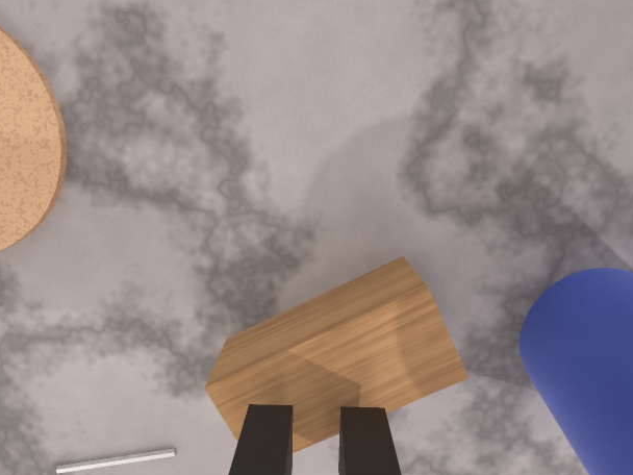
Query: Give me the range from the camera to the point at [434, 201]. Give it in cm. Format: JSON
Result: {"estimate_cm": 16.9}
Query: What's the length of the vector from the block @ [339, 355] to the cup @ [618, 388], in cm? Format: JSON
Result: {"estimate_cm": 7.7}
Query: How much distance separates the camera from the cup @ [618, 388], in cm? Format: JSON
Result: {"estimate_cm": 11.3}
Query: how far away is the point at [457, 19] from the camera in this shot
Give it in cm. Format: JSON
Result: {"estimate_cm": 15.6}
Query: How far is the block @ [339, 355] from me, looking through this camera, in cm? Format: JSON
Result: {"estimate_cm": 14.0}
Query: Measure how far the point at [255, 132] and the point at [9, 90] are from each other. Give it in cm. Format: JSON
Result: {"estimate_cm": 8.8}
Query: From the camera, how far is the point at [553, 47], in cm? Format: JSON
Result: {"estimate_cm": 15.8}
